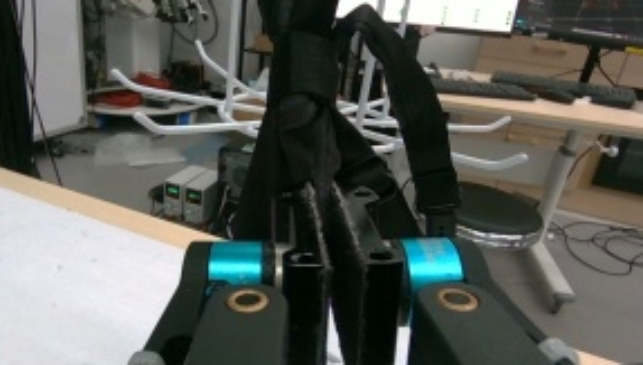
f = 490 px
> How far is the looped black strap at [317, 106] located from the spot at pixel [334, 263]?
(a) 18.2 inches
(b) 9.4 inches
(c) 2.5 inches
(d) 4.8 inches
(c) 2.5 inches
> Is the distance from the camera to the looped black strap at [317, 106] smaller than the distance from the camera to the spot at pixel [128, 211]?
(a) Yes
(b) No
(a) Yes
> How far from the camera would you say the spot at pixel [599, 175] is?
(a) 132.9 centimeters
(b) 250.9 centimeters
(b) 250.9 centimeters
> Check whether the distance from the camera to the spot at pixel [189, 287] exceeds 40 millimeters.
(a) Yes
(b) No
(a) Yes
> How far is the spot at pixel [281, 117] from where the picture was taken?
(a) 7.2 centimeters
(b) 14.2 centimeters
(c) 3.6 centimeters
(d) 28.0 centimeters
(b) 14.2 centimeters
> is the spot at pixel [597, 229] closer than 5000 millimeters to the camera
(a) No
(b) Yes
(b) Yes
